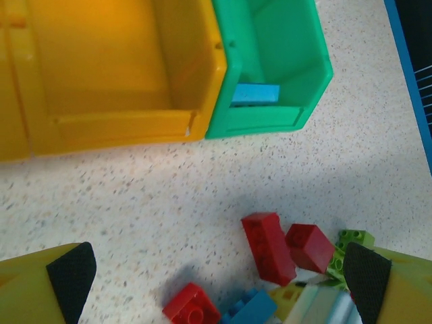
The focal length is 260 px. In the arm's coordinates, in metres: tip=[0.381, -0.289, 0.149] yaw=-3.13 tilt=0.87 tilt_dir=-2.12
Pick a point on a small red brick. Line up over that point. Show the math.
Small red brick: pixel (190, 307)
Where the gripper would land: (129, 238)
Gap right in the picture: about 0.044 m
Gap up in the picture: about -0.051 m
Picture right, in the arm's axes = (cos(yaw), sin(yaw)) = (cos(-3.13), sin(-3.13)) = (-1.000, -0.012)
Picture up, in the arm's axes = (-sin(yaw), cos(yaw)) = (0.012, -1.000)
Move = gap right * picture right + gap up * picture up = 0.044 * (-1.000, -0.012) + (-0.051) * (0.012, -1.000) = (-0.045, 0.050) m
Goal = tip + move = (0.381, -0.289) + (-0.045, 0.050) = (0.336, -0.239) m
Length of the move = sqrt((-0.045)^2 + 0.050^2) = 0.067 m
Already lined up (within 0.02 m)? 0.067 >= 0.02, so no
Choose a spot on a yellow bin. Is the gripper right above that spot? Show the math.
Yellow bin: pixel (102, 129)
Where the gripper would land: (129, 238)
Gap right in the picture: about -0.033 m
Gap up in the picture: about 0.071 m
Picture right, in the arm's axes = (cos(yaw), sin(yaw)) = (cos(-3.13), sin(-3.13)) = (-1.000, -0.012)
Picture up, in the arm's axes = (-sin(yaw), cos(yaw)) = (0.012, -1.000)
Move = gap right * picture right + gap up * picture up = -0.033 * (-1.000, -0.012) + 0.071 * (0.012, -1.000) = (0.034, -0.071) m
Goal = tip + move = (0.381, -0.289) + (0.034, -0.071) = (0.415, -0.360) m
Length of the move = sqrt(0.034^2 + (-0.071)^2) = 0.079 m
Lined up (within 0.02 m)? 0.079 >= 0.02, so no
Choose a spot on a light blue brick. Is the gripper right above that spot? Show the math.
Light blue brick: pixel (256, 93)
Where the gripper would land: (129, 238)
Gap right in the picture: about 0.095 m
Gap up in the picture: about 0.131 m
Picture right, in the arm's axes = (cos(yaw), sin(yaw)) = (cos(-3.13), sin(-3.13)) = (-1.000, -0.012)
Picture up, in the arm's axes = (-sin(yaw), cos(yaw)) = (0.012, -1.000)
Move = gap right * picture right + gap up * picture up = 0.095 * (-1.000, -0.012) + 0.131 * (0.012, -1.000) = (-0.093, -0.132) m
Goal = tip + move = (0.381, -0.289) + (-0.093, -0.132) = (0.288, -0.421) m
Length of the move = sqrt((-0.093)^2 + (-0.132)^2) = 0.161 m
Lined up (within 0.02 m)? 0.161 >= 0.02, so no
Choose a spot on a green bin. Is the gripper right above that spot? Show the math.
Green bin: pixel (283, 47)
Where the gripper would land: (129, 238)
Gap right in the picture: about 0.131 m
Gap up in the picture: about 0.192 m
Picture right, in the arm's axes = (cos(yaw), sin(yaw)) = (cos(-3.13), sin(-3.13)) = (-1.000, -0.012)
Picture up, in the arm's axes = (-sin(yaw), cos(yaw)) = (0.012, -1.000)
Move = gap right * picture right + gap up * picture up = 0.131 * (-1.000, -0.012) + 0.192 * (0.012, -1.000) = (-0.129, -0.194) m
Goal = tip + move = (0.381, -0.289) + (-0.129, -0.194) = (0.252, -0.483) m
Length of the move = sqrt((-0.129)^2 + (-0.194)^2) = 0.233 m
Lined up (within 0.02 m)? 0.233 >= 0.02, so no
